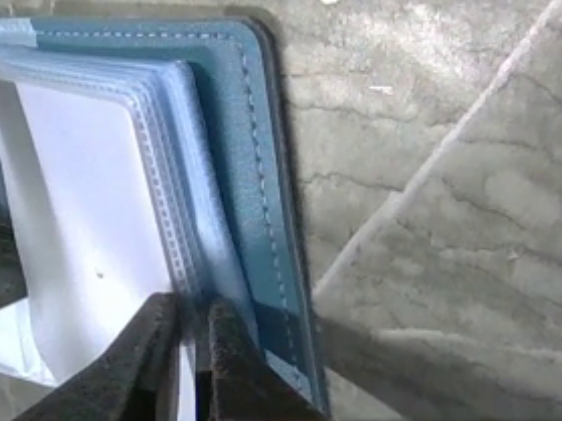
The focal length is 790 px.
If you measured straight from the spot at pixel (13, 216) to the spot at pixel (270, 230) with a ruler, what would you get (mm)? Roughly is fine. Answer: 67 millimetres
From this vantage point, how far off is the spot at pixel (532, 283) (mm)? Roughly is fine. Answer: 110 millimetres
Figure out whether the spot at pixel (13, 216) or the spot at pixel (270, 230) is nearer the camera. Answer: The spot at pixel (270, 230)
Is the spot at pixel (99, 321) nearer the camera than the spot at pixel (53, 117) is? Answer: No
